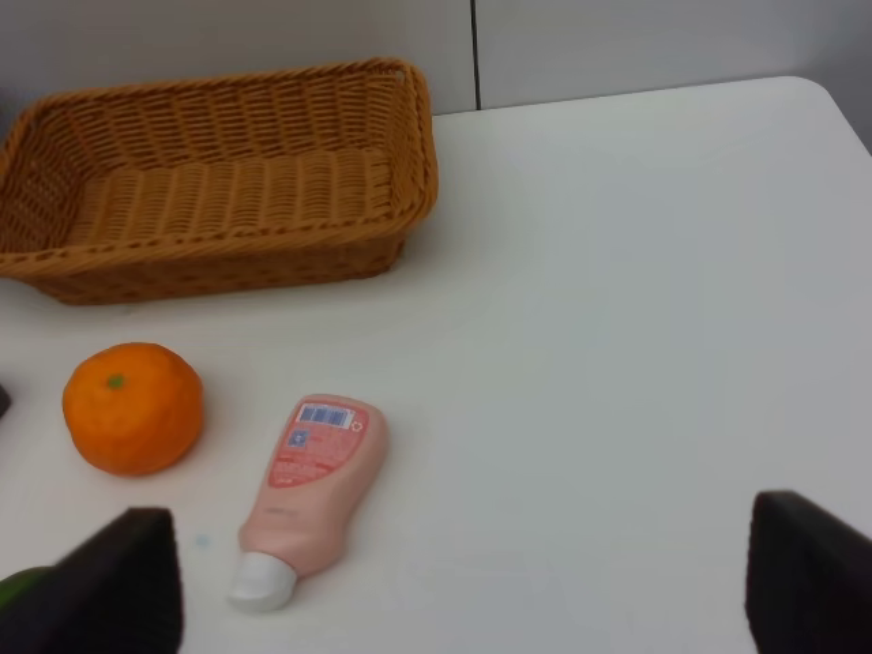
Query: What's the overall length of the tube at [311, 493]? Use a full sentence.
Result: The true length of the tube at [311, 493], not its pixel size, is 4.3 inches.
Query: need width of the tube at [311, 493]
Use a full sentence.
Result: For the tube at [311, 493], the width is 1.8 inches.
Query: Tell me the distance between the camera and the tube at [311, 493]. Use a full sentence.
Result: From where the picture was taken, the tube at [311, 493] is about 15.0 inches away.
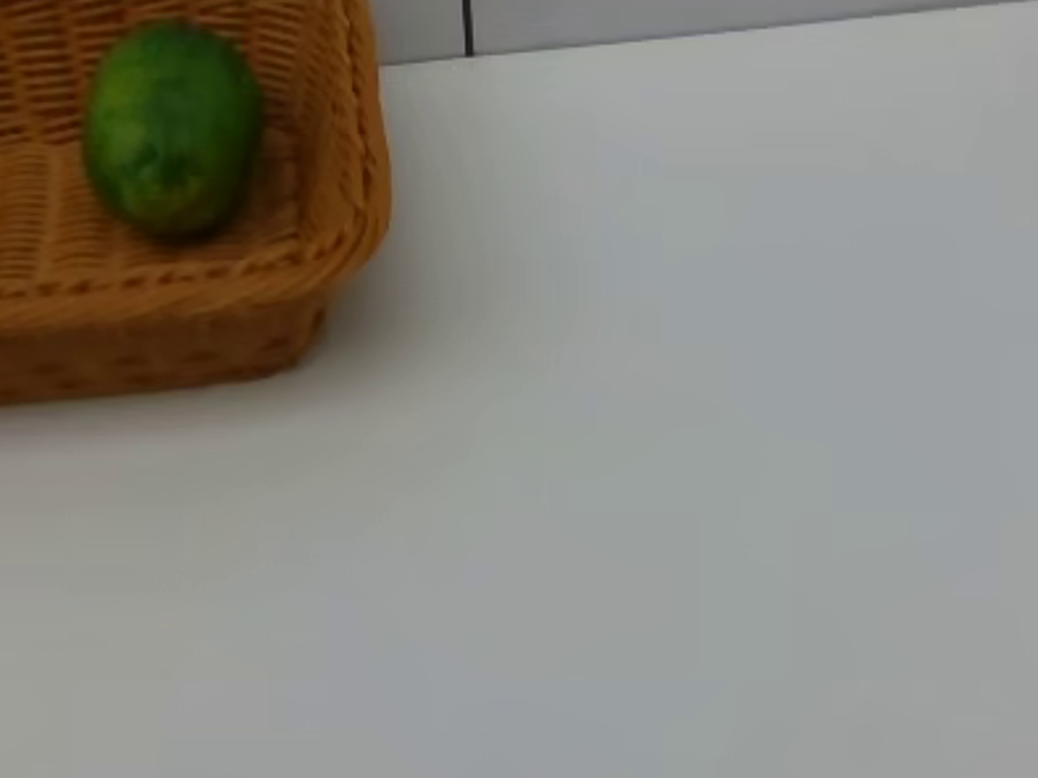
Query: need width of the green lime-like fruit at [172, 127]
Use a full sentence.
Result: For the green lime-like fruit at [172, 127], the width is 2.2 inches.
Query: Tell me the distance between the camera and the green lime-like fruit at [172, 127]. Use a full sentence.
Result: From where the picture was taken, the green lime-like fruit at [172, 127] is about 19.2 inches away.
